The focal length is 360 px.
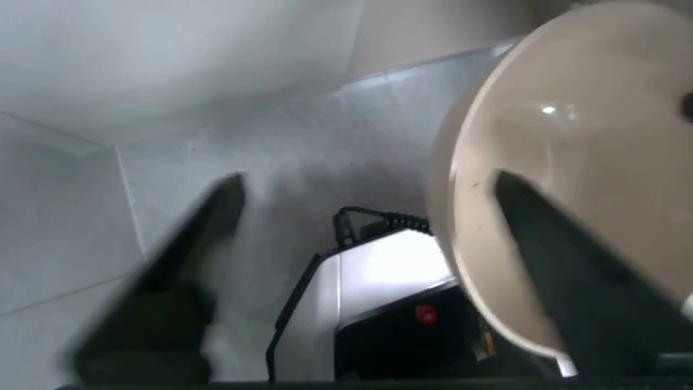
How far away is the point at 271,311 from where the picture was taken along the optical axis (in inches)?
26.81

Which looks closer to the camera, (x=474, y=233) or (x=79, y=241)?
(x=474, y=233)

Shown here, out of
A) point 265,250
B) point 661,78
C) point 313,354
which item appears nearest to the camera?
point 661,78

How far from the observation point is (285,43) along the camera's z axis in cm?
38.7

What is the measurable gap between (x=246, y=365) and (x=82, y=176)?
0.432m

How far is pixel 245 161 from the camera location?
68.0 centimetres

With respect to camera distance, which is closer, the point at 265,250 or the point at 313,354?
the point at 313,354

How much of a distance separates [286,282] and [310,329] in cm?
22.5

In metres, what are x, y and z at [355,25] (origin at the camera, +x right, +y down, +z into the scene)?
(0.012, -0.196, 0.394)

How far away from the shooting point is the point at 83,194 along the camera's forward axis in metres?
0.526

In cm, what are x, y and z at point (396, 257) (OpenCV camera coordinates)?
(7.1, 7.7, 48.4)

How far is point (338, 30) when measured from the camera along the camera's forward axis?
39.6 cm

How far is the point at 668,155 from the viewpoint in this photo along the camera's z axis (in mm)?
152

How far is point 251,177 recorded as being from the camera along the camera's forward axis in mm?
680

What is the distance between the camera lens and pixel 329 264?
474mm

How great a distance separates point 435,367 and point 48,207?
1.807ft

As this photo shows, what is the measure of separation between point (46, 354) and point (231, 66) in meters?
0.382

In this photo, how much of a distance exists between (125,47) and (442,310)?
0.470 metres

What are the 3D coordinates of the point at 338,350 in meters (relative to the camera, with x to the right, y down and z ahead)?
(-0.009, 0.202, 0.477)

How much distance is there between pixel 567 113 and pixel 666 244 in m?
0.071

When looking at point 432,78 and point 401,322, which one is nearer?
point 401,322

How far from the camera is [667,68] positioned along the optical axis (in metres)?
0.139

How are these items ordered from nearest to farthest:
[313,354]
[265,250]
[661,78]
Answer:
[661,78] → [313,354] → [265,250]
